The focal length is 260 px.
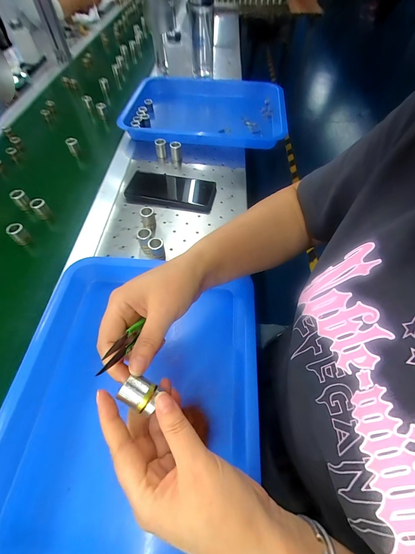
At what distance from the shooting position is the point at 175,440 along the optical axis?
0.174 meters

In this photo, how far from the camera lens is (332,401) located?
8.07 inches

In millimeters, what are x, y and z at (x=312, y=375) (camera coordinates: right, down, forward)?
(93, 87, 230)

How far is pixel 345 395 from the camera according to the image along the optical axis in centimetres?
19.7

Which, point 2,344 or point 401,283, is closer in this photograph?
point 401,283

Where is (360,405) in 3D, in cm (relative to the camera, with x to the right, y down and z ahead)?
(10.7, 9.0, 18.1)

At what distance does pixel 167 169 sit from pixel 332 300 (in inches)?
17.37

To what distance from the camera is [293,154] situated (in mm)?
1889

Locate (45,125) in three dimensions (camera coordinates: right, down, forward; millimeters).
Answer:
(-431, -400, 685)

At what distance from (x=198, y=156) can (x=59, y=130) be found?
1.557ft

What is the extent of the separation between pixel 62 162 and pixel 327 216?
0.752 meters

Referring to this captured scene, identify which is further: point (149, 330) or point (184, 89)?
point (184, 89)

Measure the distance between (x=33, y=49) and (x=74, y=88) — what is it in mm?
433

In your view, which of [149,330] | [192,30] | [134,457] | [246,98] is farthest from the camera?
[192,30]

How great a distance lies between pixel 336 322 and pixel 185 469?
0.157m

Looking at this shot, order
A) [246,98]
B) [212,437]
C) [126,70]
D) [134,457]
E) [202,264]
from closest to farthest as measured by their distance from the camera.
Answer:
[134,457] → [202,264] → [212,437] → [246,98] → [126,70]

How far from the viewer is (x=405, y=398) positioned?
0.158 m

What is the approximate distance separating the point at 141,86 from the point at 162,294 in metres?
0.737

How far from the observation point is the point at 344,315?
0.210 m

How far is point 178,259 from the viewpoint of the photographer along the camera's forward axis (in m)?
0.241

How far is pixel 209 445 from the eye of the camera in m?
0.270

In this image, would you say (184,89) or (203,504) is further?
(184,89)

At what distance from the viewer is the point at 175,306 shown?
21.4 cm
